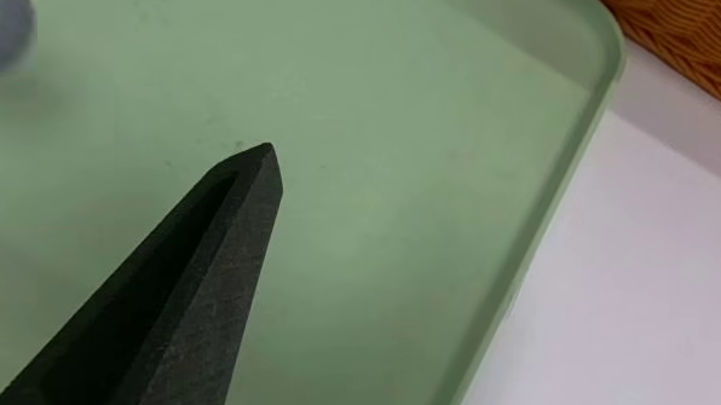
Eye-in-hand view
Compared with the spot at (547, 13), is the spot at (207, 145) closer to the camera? Yes
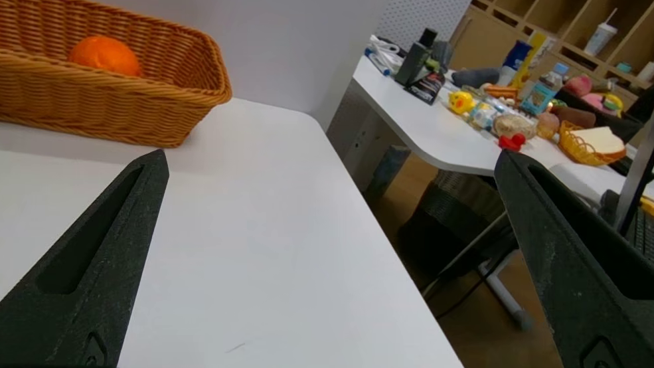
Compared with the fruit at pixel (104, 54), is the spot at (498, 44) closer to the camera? No
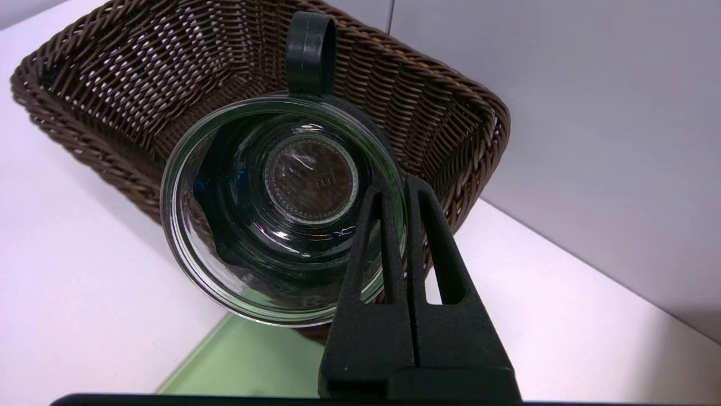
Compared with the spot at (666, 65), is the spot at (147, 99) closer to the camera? No
